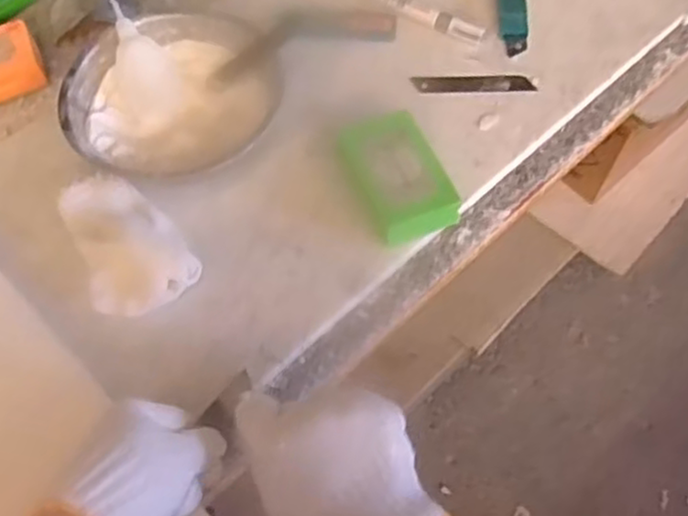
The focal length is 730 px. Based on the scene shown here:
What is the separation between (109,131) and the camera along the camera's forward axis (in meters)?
0.55

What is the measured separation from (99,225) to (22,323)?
0.09 meters

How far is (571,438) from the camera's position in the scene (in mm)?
1208

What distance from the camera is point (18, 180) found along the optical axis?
57.1 cm

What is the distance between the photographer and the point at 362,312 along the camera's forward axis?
51.4 centimetres

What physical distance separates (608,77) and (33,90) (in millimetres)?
475

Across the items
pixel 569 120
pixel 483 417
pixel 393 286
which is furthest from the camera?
pixel 483 417

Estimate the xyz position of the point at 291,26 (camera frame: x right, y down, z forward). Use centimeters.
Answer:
(-4.4, -19.2, 61.4)

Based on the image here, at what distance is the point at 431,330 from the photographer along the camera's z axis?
111.2 cm

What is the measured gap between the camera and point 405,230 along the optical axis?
51.5cm

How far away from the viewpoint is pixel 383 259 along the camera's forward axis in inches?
20.66

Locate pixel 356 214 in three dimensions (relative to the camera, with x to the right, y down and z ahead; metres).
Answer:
(0.009, -0.031, 0.541)

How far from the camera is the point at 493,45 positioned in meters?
0.62

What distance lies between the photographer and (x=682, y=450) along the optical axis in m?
1.22

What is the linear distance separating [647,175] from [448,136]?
81.7cm

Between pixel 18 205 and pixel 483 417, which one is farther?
pixel 483 417

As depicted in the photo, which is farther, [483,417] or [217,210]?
[483,417]

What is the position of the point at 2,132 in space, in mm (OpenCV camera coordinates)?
(-280, -102, 601)

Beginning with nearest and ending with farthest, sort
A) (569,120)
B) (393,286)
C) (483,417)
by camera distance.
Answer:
(393,286), (569,120), (483,417)

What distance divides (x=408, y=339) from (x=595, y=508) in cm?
45.4

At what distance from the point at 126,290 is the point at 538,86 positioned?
0.36 meters

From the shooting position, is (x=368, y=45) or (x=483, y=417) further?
(x=483, y=417)

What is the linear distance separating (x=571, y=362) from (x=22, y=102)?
3.199ft
